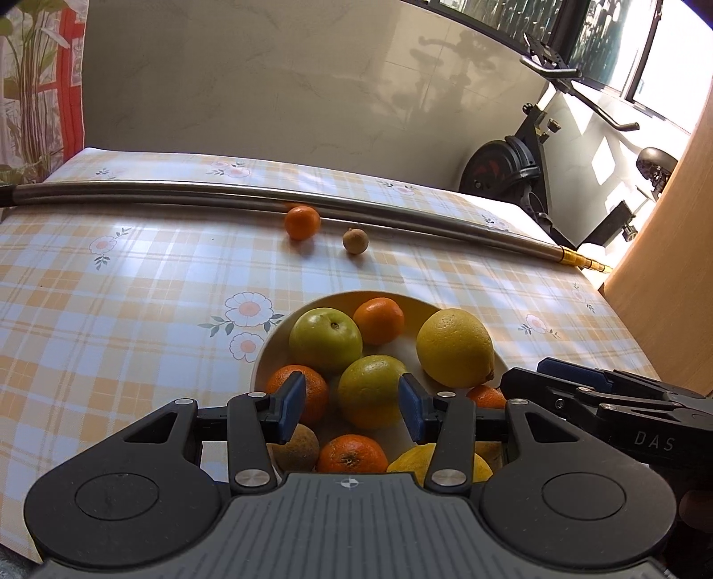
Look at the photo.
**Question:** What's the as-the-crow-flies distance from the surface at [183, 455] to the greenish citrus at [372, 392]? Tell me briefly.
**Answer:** About 0.127m, straight-line.

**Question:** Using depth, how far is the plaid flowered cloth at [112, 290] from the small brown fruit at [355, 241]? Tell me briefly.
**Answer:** Around 0.248m, point to point.

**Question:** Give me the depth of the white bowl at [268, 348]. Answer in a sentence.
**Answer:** The white bowl at [268, 348] sits about 0.212m away.

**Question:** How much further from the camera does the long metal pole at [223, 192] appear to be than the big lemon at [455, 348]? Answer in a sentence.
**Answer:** My estimate is 0.126m.

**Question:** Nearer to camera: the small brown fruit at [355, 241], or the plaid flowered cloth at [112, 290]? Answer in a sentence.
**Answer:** Pretty sure it's the plaid flowered cloth.

